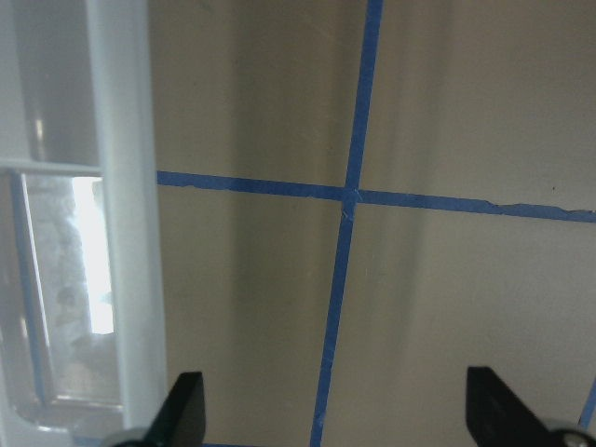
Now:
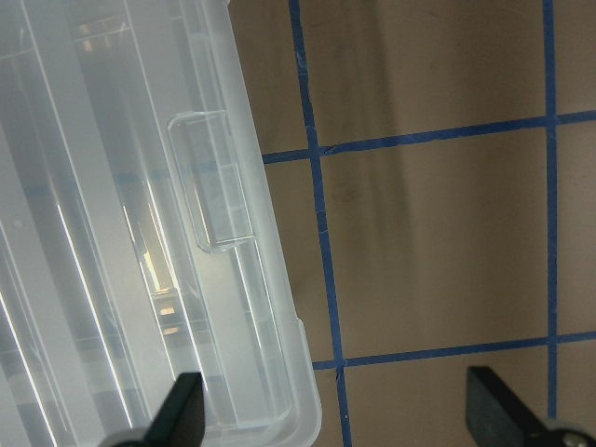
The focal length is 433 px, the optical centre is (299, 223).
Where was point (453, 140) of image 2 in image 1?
[217, 192]
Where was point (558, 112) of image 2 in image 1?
[361, 185]
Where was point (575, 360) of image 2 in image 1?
out of view
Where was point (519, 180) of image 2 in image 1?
[298, 262]
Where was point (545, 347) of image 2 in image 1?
out of view
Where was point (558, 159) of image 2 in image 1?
[352, 247]
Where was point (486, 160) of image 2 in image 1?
[258, 228]
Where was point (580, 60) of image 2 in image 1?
[402, 124]
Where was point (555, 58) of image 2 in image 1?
[369, 113]
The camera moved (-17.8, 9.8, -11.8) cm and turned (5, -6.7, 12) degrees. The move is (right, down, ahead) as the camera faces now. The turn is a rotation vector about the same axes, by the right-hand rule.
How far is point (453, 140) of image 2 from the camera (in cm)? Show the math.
Same point in image 1: (217, 192)
Lens distortion: small
Without the rotation = (217, 192) rotated by (-5, 6.7, -12) degrees = (268, 242)
Parallax in x = 268 − 453 = -185 px
Pixels from centre = 268 − 299 = -31 px
Depth = (focal length × move right − pixels from centre × move ahead) / parallax = (433 × (-17.8) − (-31) × (-11.8)) / (-185) = (-7707.4 − 365.8) / (-185) = -8073.2 / (-185) = 43.6 cm
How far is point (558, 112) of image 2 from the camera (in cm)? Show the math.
Same point in image 1: (361, 185)
Lens distortion: small
Without the rotation = (361, 185) rotated by (-5, 6.7, -12) degrees = (407, 205)
Parallax in x = 407 − 558 = -151 px
Pixels from centre = 407 − 299 = 108 px
Depth = (focal length × move right − pixels from centre × move ahead) / parallax = (433 × (-17.8) − 108 × (-11.8)) / (-151) = (-7707.4 − (-1274.4)) / (-151) = -6433 / (-151) = 42.6 cm
